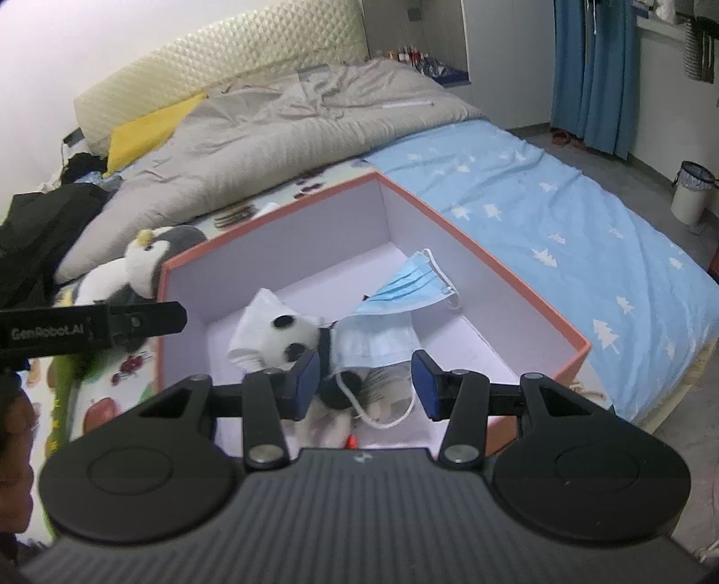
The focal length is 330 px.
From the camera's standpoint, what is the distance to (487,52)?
144.9 cm

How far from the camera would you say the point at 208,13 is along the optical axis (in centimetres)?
127.2

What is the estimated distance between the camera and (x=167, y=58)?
4.318ft

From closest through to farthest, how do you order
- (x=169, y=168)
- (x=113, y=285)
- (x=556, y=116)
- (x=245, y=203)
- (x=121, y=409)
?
(x=121, y=409)
(x=113, y=285)
(x=245, y=203)
(x=169, y=168)
(x=556, y=116)

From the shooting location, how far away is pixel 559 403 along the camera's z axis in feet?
0.24

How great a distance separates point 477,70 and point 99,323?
1.97 metres

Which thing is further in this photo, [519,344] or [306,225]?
[306,225]

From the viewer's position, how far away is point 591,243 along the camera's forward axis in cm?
41.3

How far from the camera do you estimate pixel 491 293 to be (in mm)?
285

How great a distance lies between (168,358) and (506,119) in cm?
214.0

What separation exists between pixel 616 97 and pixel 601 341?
1926mm

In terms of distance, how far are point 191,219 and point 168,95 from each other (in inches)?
55.30

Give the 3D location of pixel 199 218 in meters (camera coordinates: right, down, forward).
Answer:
(-0.366, -0.132, 0.665)

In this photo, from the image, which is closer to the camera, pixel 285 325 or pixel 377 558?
pixel 377 558

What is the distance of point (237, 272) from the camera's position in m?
0.42

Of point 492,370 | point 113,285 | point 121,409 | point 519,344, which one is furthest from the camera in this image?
point 113,285

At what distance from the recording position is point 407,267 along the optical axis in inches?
14.72

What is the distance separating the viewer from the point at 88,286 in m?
0.40

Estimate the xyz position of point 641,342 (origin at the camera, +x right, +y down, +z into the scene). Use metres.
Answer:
(0.324, 0.076, 0.286)

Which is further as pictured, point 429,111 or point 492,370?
point 429,111

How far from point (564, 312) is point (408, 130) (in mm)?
600

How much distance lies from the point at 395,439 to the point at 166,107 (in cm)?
199.3

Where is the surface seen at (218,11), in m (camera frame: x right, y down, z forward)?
(-0.825, -1.495, 1.287)
